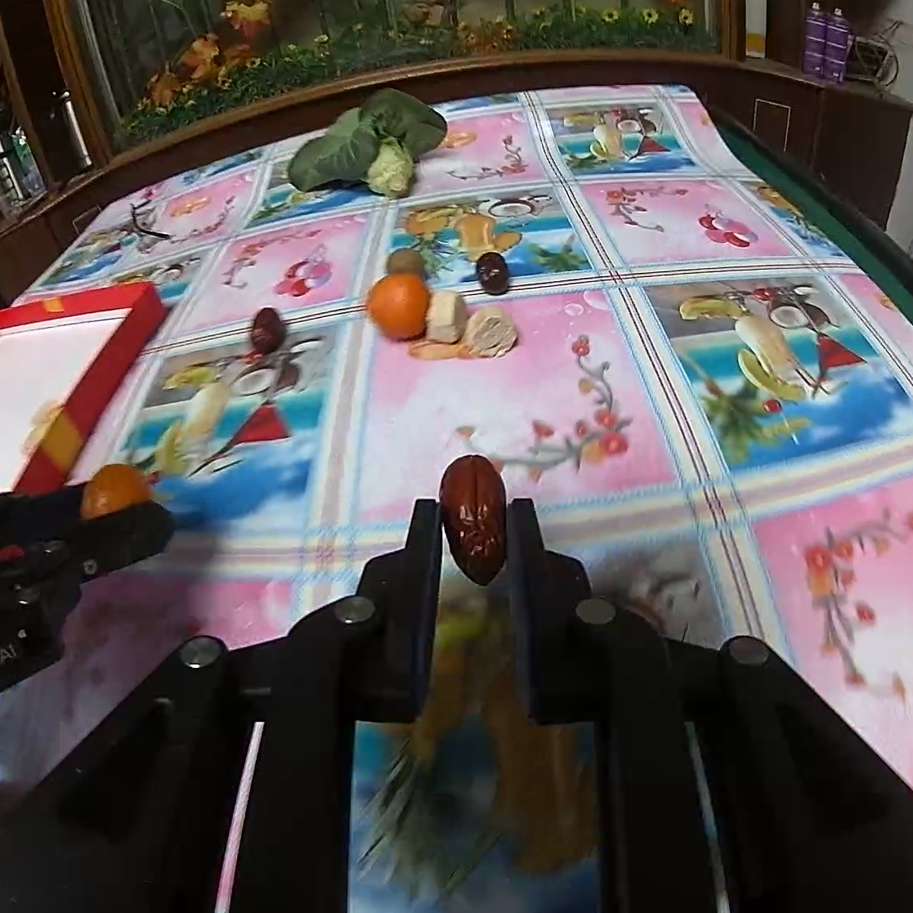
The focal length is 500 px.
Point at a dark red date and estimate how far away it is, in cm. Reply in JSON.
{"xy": [473, 530], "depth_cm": 10.9}
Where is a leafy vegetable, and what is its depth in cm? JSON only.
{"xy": [369, 149], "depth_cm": 35.0}
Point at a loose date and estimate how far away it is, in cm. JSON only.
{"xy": [267, 329], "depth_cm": 24.3}
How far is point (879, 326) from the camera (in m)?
0.207
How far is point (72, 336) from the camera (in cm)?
29.3
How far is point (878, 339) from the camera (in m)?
0.200
